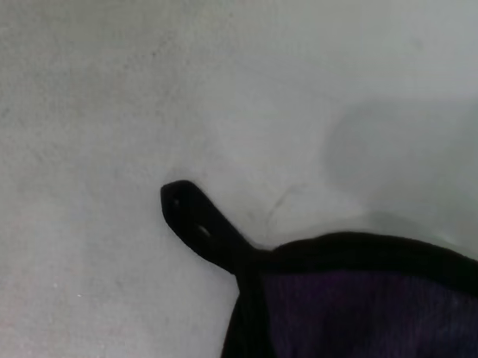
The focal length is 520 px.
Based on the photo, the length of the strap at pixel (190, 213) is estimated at 4.2 cm.
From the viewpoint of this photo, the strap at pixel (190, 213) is 19.4 cm away.
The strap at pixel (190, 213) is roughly 1.7 cm across.
